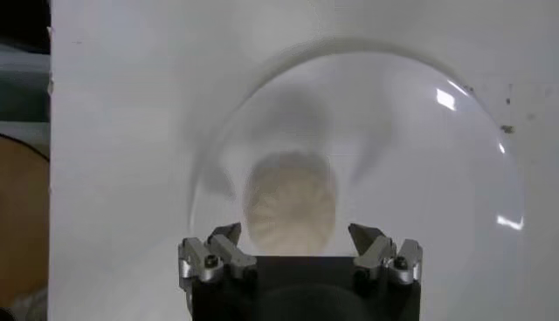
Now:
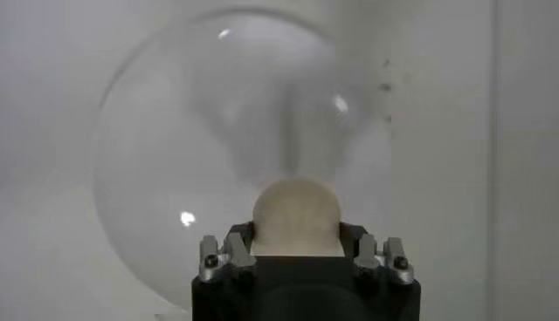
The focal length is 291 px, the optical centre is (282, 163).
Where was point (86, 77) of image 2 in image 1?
[185, 132]
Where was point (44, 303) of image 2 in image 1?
out of view
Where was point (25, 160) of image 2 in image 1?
[121, 220]
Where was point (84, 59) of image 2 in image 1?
[184, 114]
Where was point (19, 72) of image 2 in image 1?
[120, 128]
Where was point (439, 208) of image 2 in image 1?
[542, 273]
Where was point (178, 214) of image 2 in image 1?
hidden
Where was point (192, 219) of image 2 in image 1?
hidden
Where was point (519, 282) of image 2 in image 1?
out of view
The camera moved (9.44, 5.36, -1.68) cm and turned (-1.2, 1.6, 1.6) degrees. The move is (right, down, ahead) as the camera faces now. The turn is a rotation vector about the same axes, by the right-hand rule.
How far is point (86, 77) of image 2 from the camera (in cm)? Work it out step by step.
Match in image 1: (185, 132)
Lens distortion: small
Without the rotation = (185, 132) rotated by (1.2, -1.6, -1.6) degrees = (175, 128)
Shift in x = 175 - 86 = 89 px
Pixels from centre = 175 - 282 = -107 px
Depth = (focal length * move right - pixels from centre * move ahead) / shift = (291 * 9.44 - (-107) * (-1.68)) / 89 = (2747.04 - 179.76) / 89 = 2567.28 / 89 = 28.8 cm
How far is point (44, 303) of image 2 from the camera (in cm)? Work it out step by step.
Match in image 1: out of view, so can't triangulate
Depth by eye: about 28.4 cm
